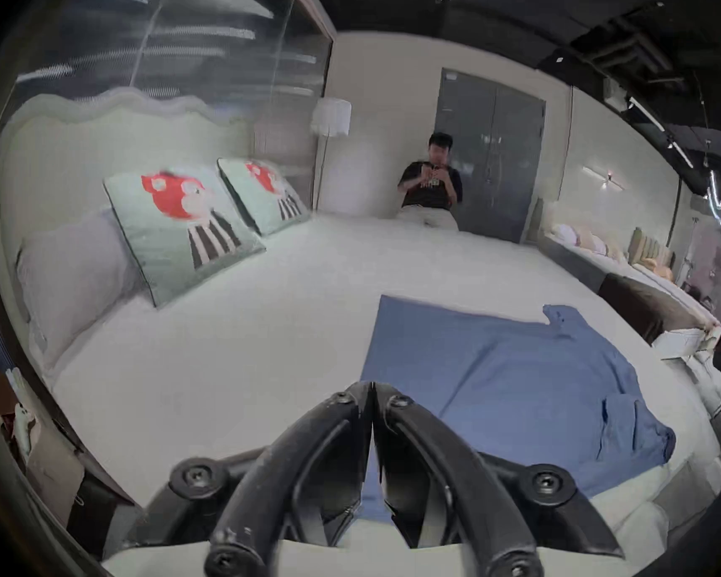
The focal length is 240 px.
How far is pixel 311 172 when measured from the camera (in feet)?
8.09

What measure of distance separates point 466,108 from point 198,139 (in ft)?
9.23

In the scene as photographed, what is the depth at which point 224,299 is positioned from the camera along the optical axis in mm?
480

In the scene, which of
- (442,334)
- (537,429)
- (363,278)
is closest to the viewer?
(537,429)

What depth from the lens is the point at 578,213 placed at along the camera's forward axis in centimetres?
219.2

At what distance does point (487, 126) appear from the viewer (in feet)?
7.13

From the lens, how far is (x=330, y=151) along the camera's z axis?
8.401 ft

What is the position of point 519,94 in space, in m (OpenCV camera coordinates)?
(1.949, -2.449, 1.858)

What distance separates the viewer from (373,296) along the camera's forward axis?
55.5cm

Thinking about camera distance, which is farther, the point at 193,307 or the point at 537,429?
the point at 193,307

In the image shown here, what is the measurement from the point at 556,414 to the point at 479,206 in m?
2.94

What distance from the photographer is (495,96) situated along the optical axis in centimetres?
196.0

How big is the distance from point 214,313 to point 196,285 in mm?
134

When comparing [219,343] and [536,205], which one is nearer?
[219,343]

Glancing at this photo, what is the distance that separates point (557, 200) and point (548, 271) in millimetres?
2470

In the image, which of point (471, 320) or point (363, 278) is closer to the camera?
point (471, 320)

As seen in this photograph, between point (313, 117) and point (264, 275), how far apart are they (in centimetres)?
196.5

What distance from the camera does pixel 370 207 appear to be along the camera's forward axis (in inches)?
109.48

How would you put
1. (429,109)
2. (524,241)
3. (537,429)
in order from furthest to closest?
1. (524,241)
2. (429,109)
3. (537,429)

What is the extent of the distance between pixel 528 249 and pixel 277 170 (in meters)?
1.52

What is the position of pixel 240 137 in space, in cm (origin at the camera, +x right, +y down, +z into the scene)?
(-74.6, -90.7, 115.2)

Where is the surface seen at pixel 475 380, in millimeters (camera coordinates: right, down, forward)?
(183, 150, 335)

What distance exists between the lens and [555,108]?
1778mm
